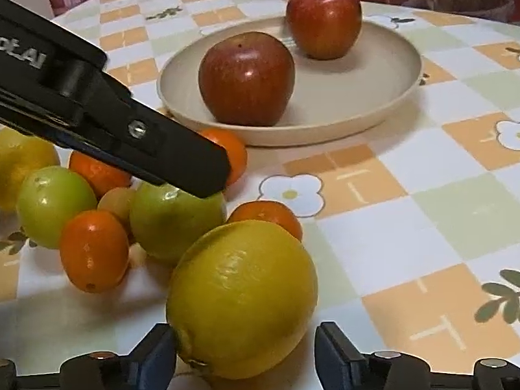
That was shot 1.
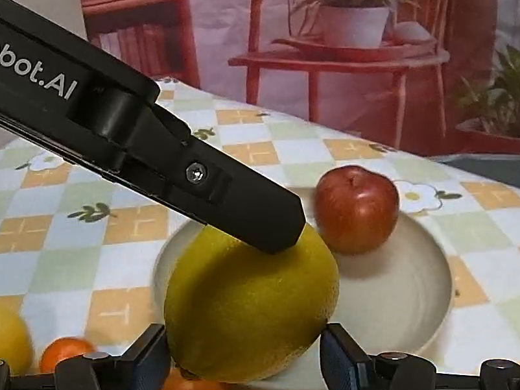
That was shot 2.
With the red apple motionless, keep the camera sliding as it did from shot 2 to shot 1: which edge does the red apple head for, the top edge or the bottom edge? The top edge.
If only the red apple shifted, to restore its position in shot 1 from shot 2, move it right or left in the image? Left.
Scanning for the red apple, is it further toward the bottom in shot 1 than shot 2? No.
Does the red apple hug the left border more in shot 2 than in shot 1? No.
